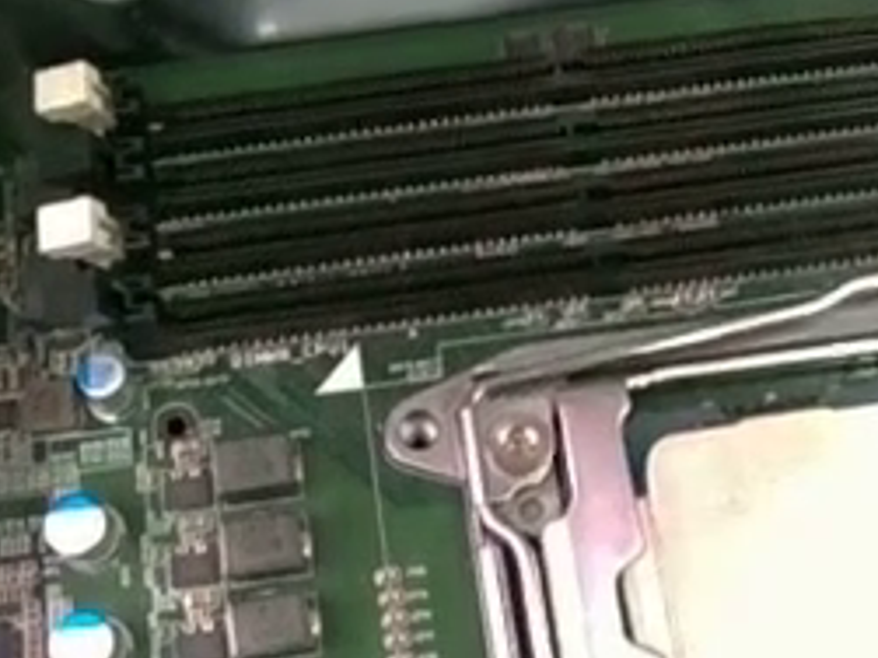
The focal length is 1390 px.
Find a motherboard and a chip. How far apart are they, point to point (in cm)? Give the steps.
Motherboard: pixel (141, 477), depth: about 18.5 cm
Chip: pixel (267, 540), depth: about 17.6 cm
Gap across the image: about 1.9 cm
Depth gap = 18.5 - 17.6 = 0.9 cm
Total distance = sqrt(gap across the image^2 + depth gap^2) = sqrt(1.9^2 + 0.9^2) = 2.1 cm
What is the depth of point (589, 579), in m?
0.174
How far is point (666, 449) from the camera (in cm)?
17.8
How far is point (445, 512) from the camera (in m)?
0.183
